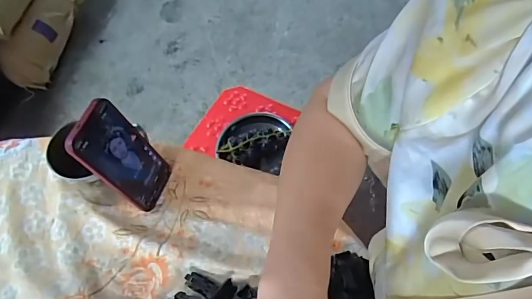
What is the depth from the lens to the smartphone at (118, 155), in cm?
52.5
